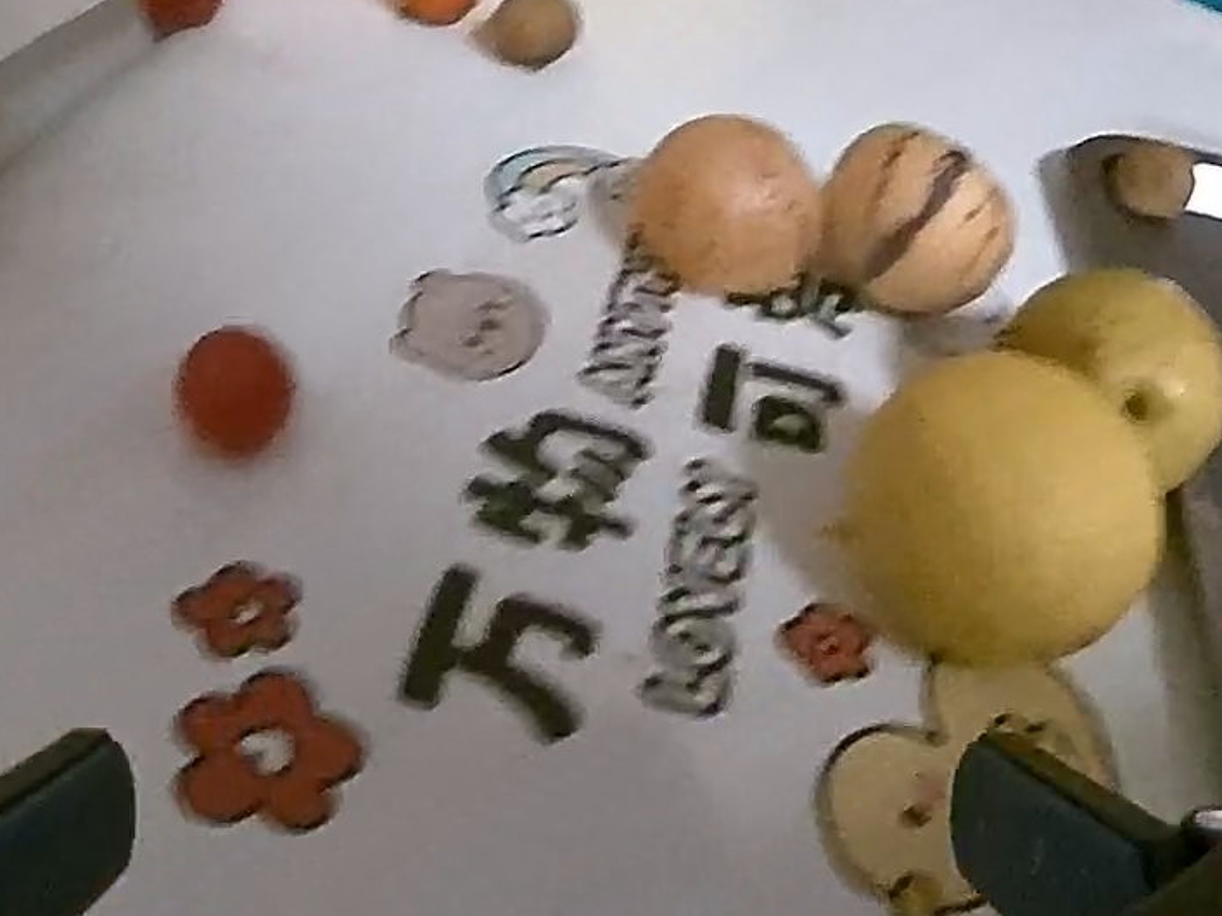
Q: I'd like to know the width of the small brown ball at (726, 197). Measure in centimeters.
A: Roughly 4.7 cm.
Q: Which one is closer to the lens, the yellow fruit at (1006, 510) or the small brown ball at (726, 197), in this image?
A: The yellow fruit.
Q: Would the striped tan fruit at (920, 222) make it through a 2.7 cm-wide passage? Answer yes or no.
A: No.
